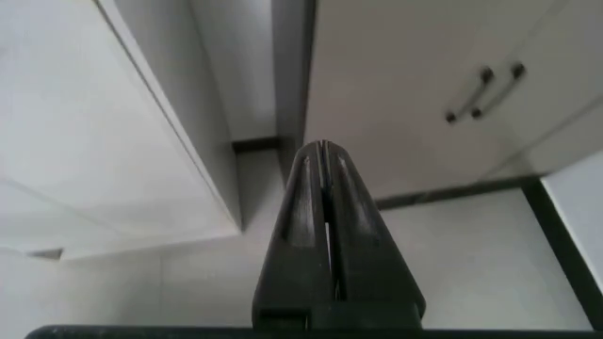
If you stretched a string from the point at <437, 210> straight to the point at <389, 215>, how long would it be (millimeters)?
about 152 mm
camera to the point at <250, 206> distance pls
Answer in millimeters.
about 923 mm
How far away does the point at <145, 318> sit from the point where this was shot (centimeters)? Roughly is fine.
about 79 cm
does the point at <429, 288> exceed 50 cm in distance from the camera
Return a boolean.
true
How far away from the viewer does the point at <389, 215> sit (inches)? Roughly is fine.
about 38 in
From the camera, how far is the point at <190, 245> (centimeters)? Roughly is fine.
about 87 cm
